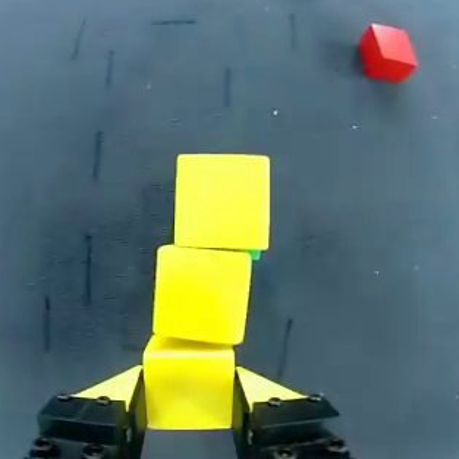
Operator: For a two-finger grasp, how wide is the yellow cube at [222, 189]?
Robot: 2.9 cm.
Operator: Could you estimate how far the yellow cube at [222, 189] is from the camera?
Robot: 9.5 cm.
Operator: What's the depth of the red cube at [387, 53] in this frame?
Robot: 13.5 cm.
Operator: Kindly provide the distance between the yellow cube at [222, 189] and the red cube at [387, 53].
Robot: 16.4 cm.
